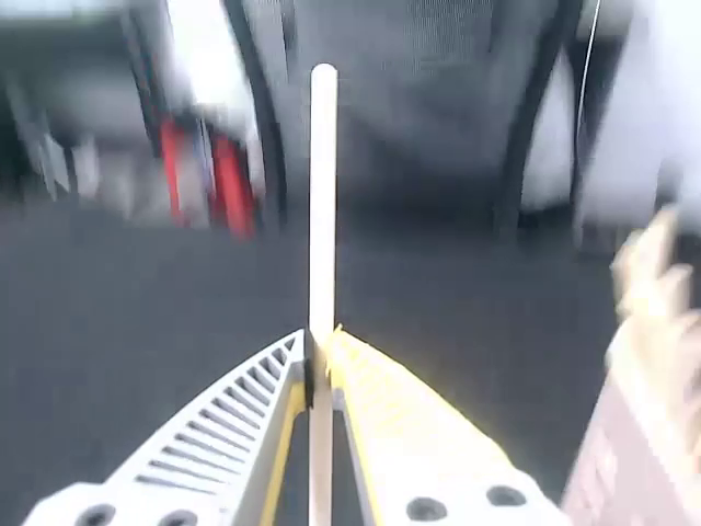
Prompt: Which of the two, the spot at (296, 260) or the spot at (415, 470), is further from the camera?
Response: the spot at (296, 260)

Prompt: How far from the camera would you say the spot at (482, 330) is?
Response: 369 millimeters

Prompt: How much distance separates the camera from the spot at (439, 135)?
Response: 688 millimeters

